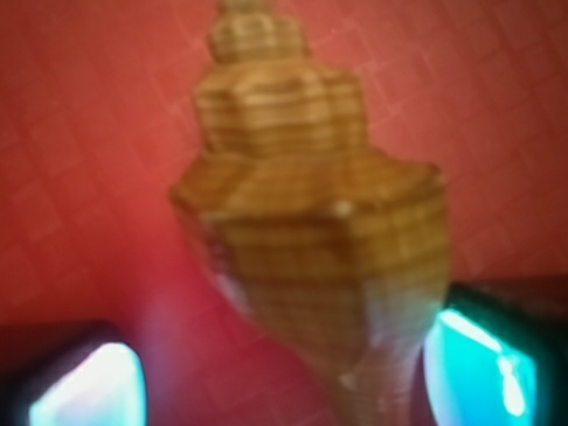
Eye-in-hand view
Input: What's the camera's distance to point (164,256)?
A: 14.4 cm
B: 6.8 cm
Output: B
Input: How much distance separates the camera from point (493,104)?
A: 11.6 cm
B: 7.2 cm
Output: B
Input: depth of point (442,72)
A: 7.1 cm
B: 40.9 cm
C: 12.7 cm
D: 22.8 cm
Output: A
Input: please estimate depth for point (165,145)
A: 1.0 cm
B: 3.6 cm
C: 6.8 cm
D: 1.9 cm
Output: C
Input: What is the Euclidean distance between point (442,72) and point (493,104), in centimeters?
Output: 1.2 cm
